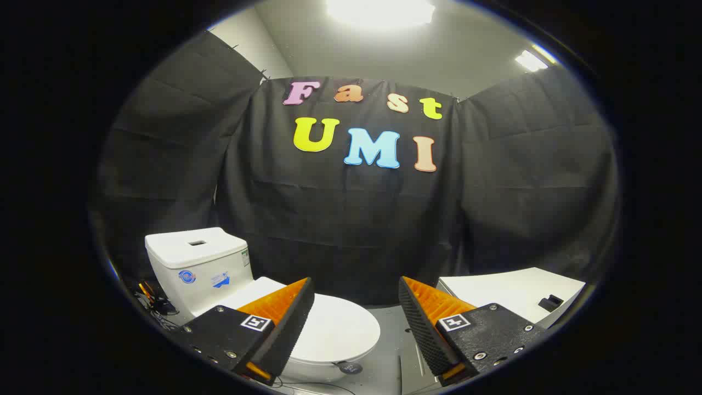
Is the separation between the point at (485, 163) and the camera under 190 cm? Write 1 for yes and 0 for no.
1
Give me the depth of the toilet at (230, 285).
39.2 cm.
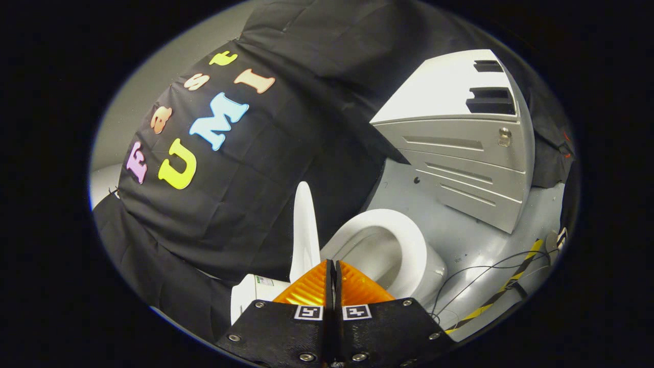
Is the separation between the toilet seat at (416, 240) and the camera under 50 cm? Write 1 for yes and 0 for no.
1
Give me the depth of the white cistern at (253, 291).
37.2 cm.
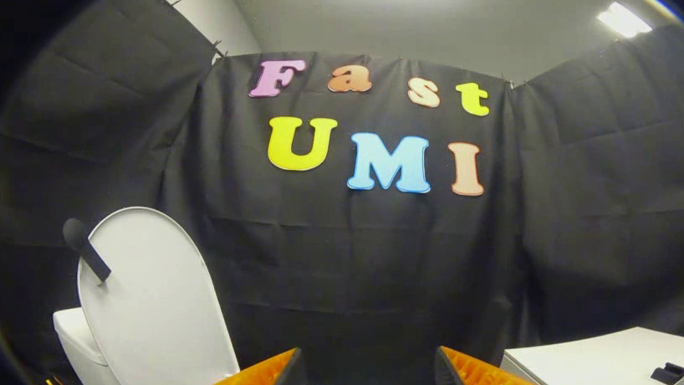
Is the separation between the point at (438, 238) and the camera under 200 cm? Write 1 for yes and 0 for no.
1
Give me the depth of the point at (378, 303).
103.5 cm.
